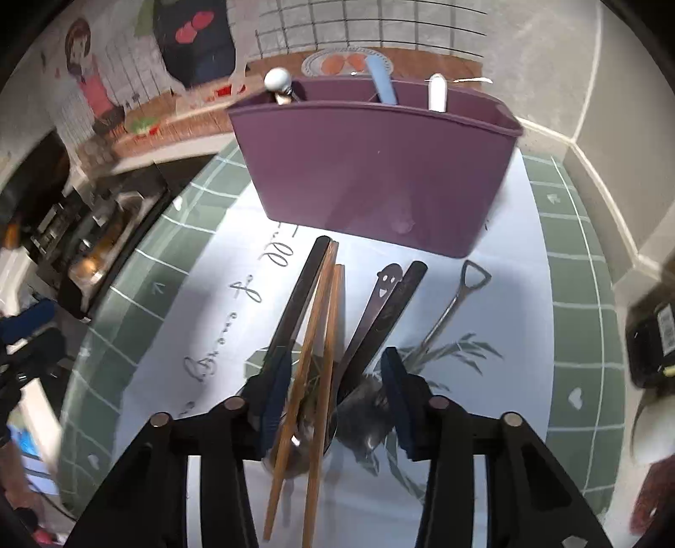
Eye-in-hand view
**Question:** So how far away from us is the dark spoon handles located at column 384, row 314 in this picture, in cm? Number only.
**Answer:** 16.7

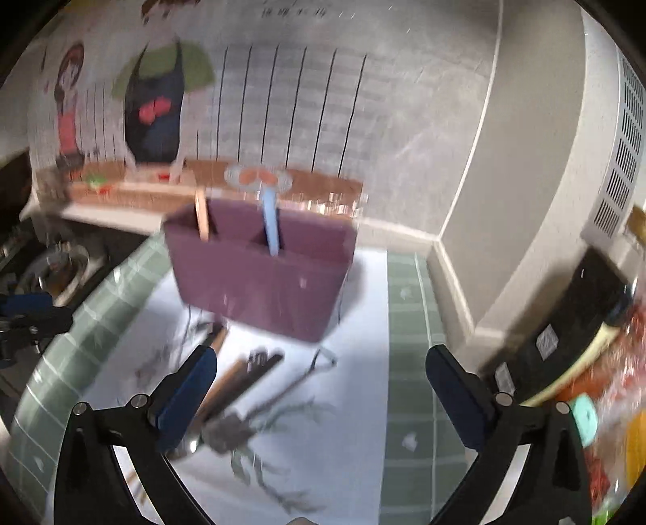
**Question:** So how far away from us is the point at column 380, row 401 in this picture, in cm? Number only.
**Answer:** 21.8

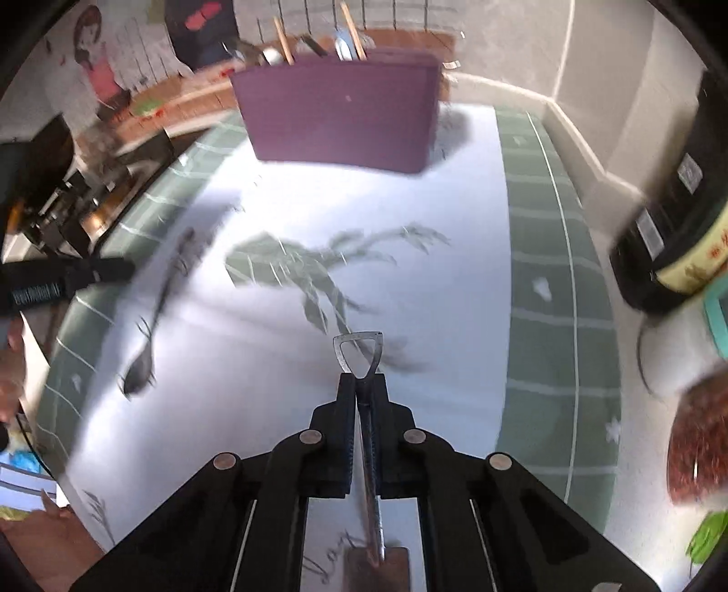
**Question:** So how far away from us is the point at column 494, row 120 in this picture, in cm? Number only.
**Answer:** 26.2

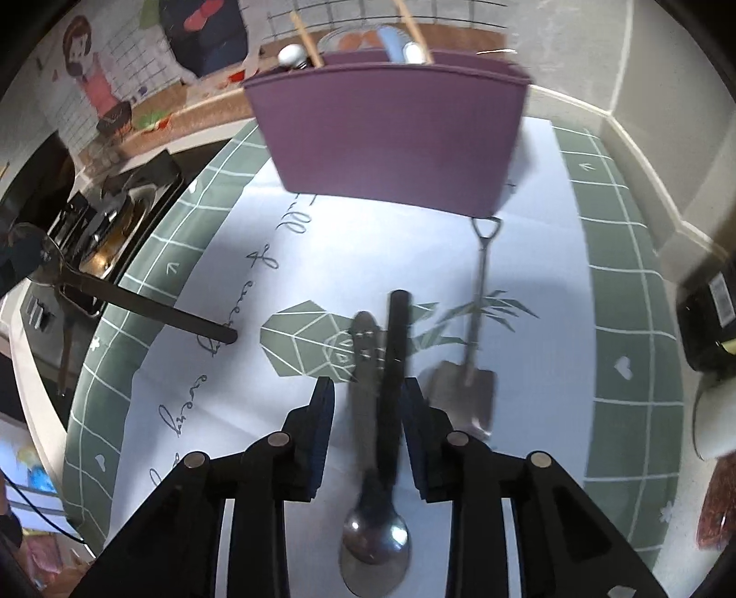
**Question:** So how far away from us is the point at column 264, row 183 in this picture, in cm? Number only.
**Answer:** 23.7

